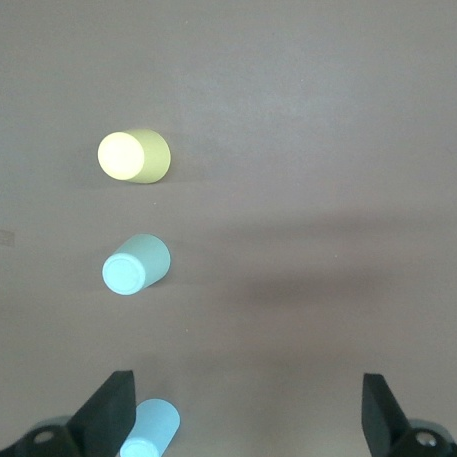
To bring the yellow cup at (132, 155) to the middle of the view, should the image content be dragged left or right?
Answer:
right
In a y-up frame laid over the photo, is the y component of the offset vector from the light blue cup at (139, 264) toward the yellow cup at (132, 155) positive or negative?
Answer:
positive
